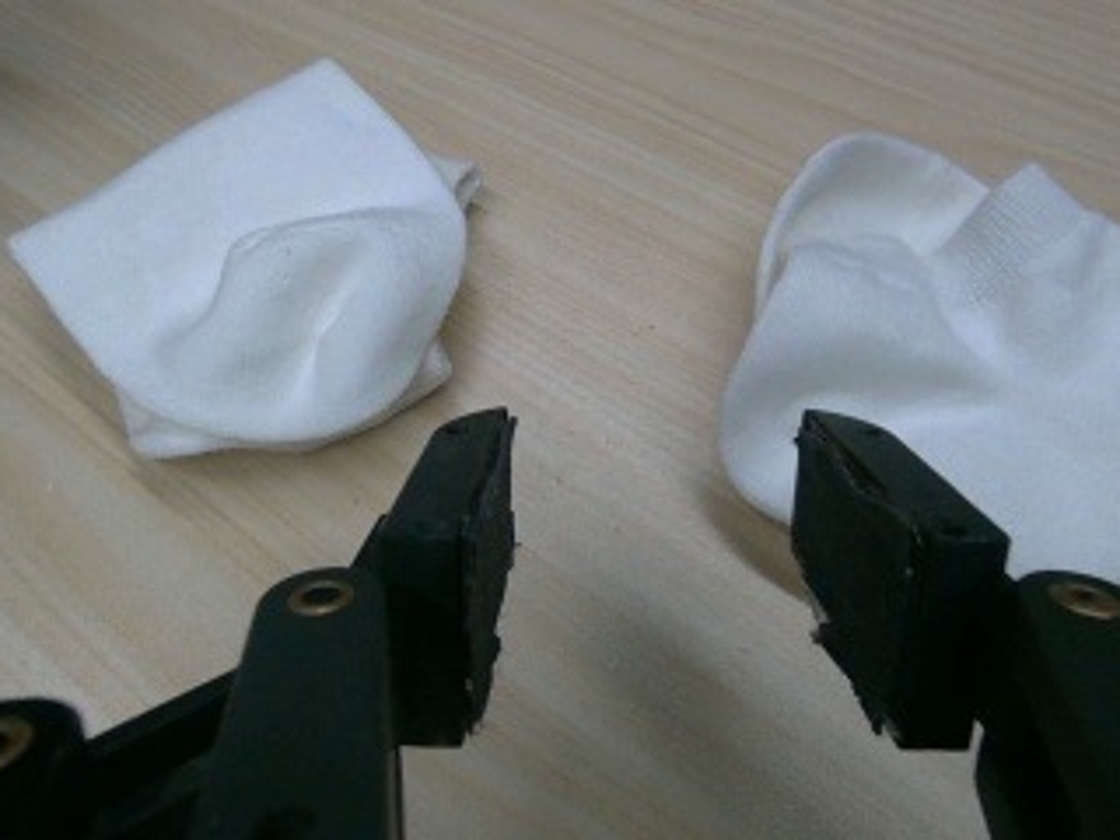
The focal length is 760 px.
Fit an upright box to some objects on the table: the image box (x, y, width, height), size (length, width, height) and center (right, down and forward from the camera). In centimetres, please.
- white sock: [10, 63, 470, 395], [8.8, 8.1, 2.6], [-5.7, -3.3, 16.1] cm

